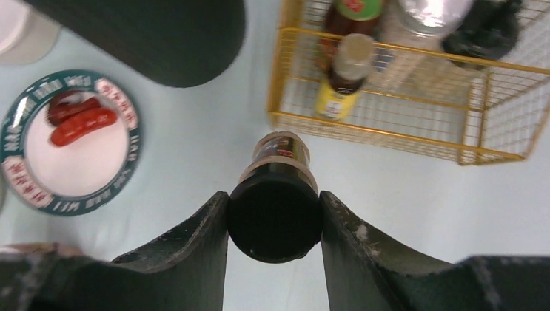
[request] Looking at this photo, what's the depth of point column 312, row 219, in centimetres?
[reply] 13 cm.
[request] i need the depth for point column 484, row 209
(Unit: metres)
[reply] 0.41 m.
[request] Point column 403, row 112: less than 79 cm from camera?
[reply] Yes.
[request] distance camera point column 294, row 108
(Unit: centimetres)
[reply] 44 cm.
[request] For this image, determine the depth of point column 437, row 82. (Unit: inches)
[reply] 14 in.
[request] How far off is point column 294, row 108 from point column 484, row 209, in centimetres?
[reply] 28 cm.
